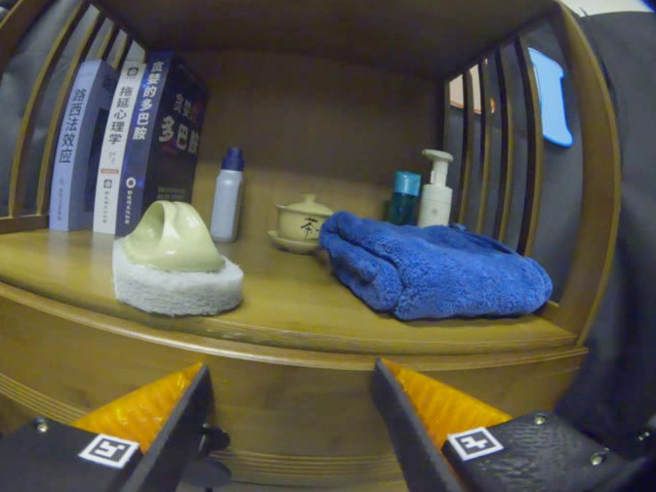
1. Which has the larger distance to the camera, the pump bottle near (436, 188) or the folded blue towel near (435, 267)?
That would be the pump bottle.
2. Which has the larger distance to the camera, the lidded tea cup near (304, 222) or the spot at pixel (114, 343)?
That would be the lidded tea cup near (304, 222).
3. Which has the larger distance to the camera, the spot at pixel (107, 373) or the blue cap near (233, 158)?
That would be the blue cap near (233, 158).
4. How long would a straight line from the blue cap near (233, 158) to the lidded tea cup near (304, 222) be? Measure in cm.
13.6cm or so.
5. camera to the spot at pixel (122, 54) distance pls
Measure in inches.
Estimated at 13.2in.
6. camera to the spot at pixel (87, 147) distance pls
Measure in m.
I'd estimate 0.293m.
